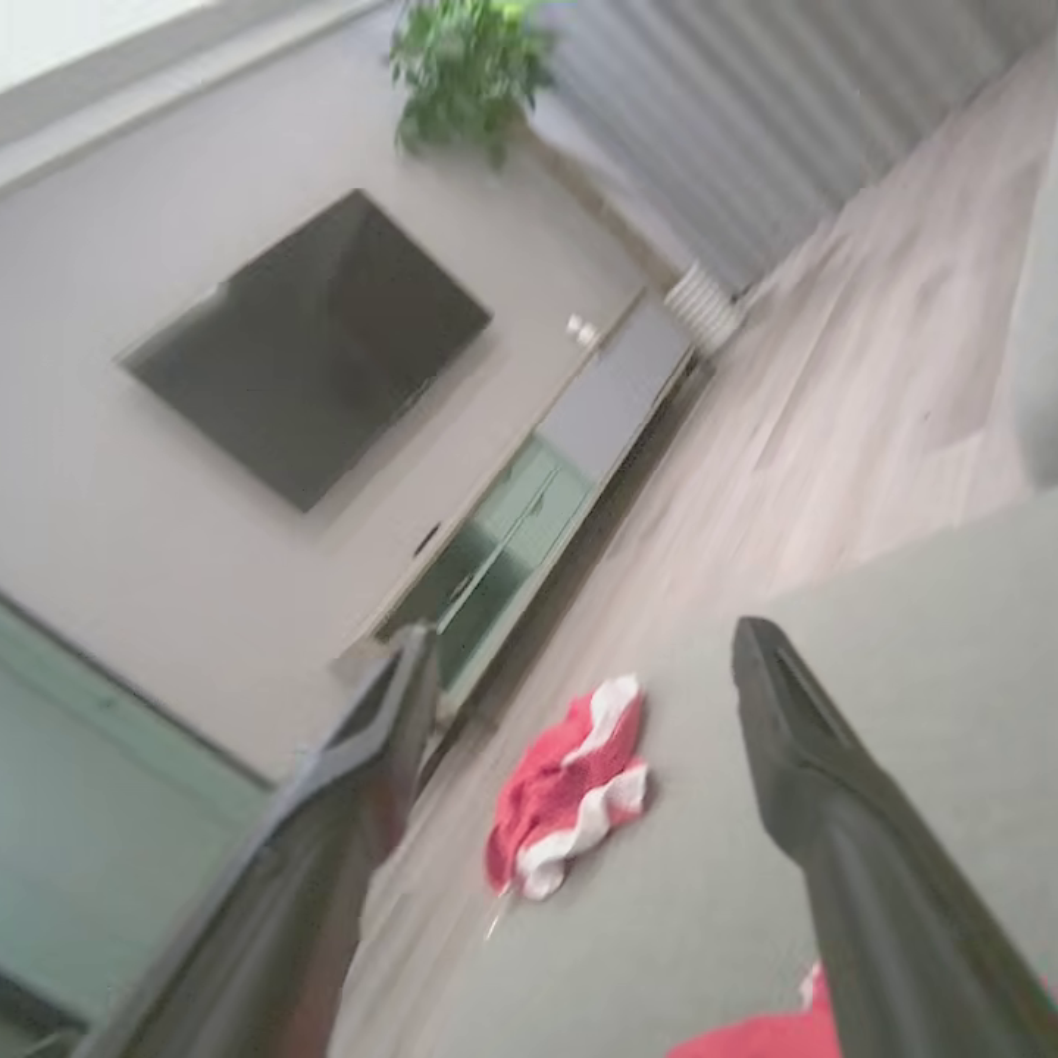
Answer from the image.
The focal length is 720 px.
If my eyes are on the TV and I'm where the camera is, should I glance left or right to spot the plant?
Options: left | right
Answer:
right
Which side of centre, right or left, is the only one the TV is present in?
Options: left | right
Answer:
left
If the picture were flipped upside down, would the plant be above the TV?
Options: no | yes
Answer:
no
